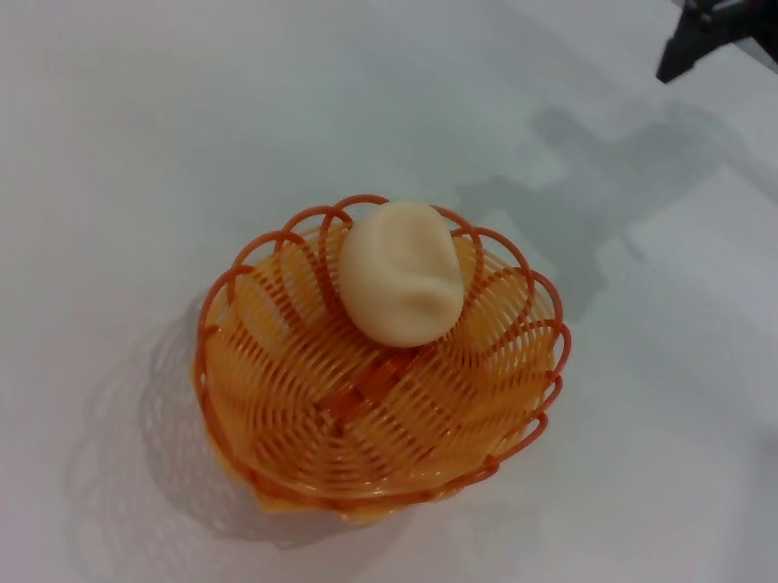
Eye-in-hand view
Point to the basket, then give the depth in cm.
(317,414), 28.5 cm
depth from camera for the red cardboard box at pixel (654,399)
not in this picture
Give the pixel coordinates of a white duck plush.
white duck plush not found
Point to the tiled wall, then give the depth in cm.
not in view
